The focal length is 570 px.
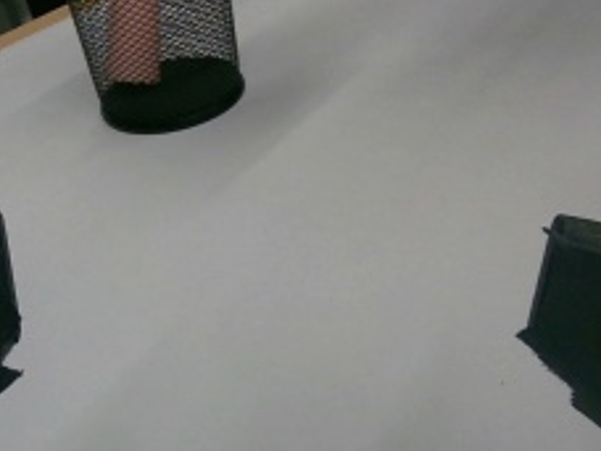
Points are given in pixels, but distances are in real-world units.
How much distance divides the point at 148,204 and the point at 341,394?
131 millimetres

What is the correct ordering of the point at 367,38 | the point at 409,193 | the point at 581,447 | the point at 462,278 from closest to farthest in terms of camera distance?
the point at 581,447 → the point at 462,278 → the point at 409,193 → the point at 367,38

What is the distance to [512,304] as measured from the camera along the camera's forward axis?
19.0cm

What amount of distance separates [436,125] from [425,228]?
79 millimetres

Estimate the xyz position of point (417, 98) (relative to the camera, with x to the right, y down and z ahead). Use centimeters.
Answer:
(5.9, -6.5, 30.7)

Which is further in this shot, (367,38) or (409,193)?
(367,38)

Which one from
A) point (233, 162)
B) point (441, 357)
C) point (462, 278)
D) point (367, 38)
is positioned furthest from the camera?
point (367, 38)

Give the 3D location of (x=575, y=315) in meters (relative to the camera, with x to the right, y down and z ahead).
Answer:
(0.037, 0.012, 0.081)

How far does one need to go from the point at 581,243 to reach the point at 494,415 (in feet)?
0.304

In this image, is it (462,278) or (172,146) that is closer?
(462,278)

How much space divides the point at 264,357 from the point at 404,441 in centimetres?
5.0

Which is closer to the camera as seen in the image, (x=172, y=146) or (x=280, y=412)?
(x=280, y=412)

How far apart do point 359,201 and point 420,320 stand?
0.068 meters

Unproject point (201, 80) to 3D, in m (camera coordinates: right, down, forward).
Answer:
(-0.053, -0.077, 0.305)

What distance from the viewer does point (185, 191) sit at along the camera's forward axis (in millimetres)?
257

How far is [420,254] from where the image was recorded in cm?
21.3

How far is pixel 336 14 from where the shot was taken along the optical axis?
1.357 feet

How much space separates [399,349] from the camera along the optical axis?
179 mm

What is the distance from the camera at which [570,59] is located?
0.328 meters

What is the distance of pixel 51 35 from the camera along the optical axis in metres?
0.451

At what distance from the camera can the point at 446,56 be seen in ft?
1.127

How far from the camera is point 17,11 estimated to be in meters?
1.694

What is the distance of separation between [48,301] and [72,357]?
3.3 centimetres
